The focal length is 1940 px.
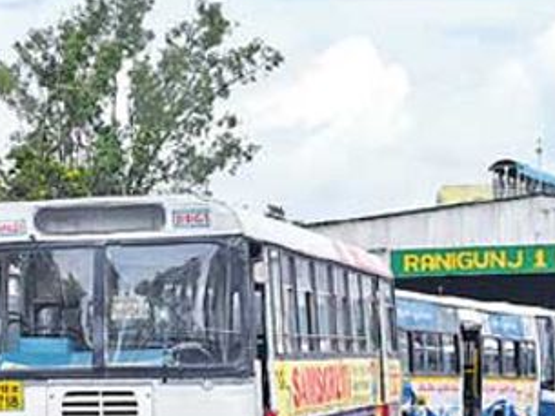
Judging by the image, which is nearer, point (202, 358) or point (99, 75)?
point (202, 358)

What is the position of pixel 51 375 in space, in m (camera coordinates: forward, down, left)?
(15.48, 1.33, 1.80)

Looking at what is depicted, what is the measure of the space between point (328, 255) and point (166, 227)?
14.7ft

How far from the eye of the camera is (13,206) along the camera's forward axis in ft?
52.9

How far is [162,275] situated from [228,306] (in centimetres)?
59

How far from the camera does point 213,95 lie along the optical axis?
5680 centimetres

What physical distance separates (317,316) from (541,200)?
32341 millimetres

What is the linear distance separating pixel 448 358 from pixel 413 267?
22.2m

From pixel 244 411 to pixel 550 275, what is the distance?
3788cm

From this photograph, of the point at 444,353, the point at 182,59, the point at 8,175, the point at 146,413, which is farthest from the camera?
the point at 182,59

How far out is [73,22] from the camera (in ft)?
189

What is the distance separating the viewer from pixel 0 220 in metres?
16.0

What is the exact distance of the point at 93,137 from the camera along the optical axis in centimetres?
5028

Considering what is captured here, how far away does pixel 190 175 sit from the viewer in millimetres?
54941

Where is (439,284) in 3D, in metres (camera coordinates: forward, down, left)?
(58.18, 2.29, -4.86)

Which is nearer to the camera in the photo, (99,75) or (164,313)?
(164,313)

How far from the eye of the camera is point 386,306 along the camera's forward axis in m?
23.8

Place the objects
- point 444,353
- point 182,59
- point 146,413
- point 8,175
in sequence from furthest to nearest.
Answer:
point 182,59
point 8,175
point 444,353
point 146,413

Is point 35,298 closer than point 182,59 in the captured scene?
Yes

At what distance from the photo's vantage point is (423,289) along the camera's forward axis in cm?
5809

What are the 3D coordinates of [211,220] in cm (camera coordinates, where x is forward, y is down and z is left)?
(1565, 10, 53)

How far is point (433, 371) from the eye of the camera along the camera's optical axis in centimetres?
2917

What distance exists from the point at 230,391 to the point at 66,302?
60.5 inches
